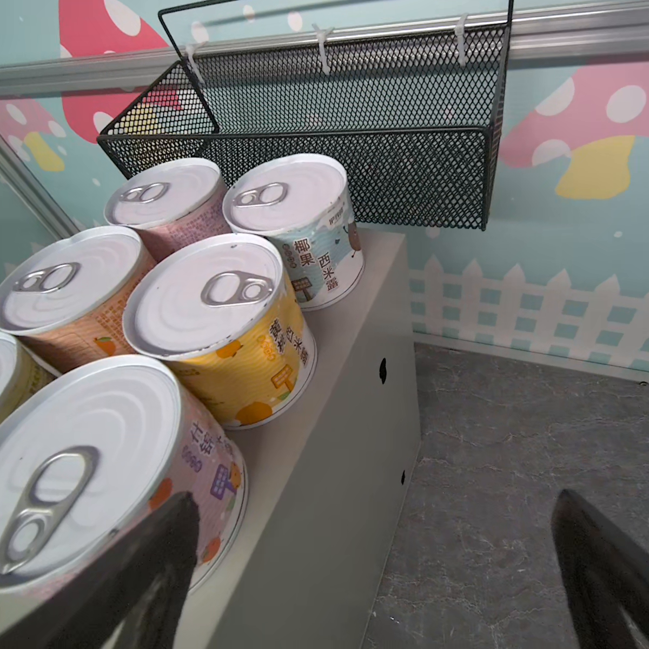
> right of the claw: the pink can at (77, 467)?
No.
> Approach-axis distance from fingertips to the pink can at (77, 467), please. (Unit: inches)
Around 1.0 in to go.
